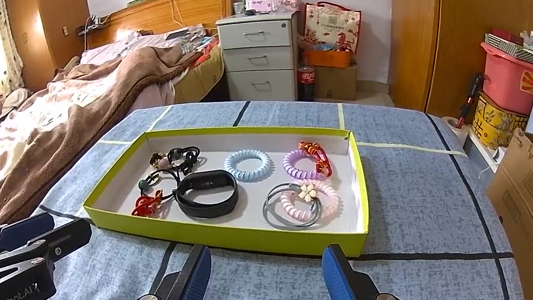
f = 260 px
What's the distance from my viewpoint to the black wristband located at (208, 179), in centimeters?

about 26.6 cm

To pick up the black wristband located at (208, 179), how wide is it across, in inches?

about 2.5 in

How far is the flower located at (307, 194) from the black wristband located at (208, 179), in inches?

about 4.1 in

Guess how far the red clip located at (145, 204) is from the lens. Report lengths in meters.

about 0.241 m

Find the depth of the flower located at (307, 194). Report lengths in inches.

about 9.1 in

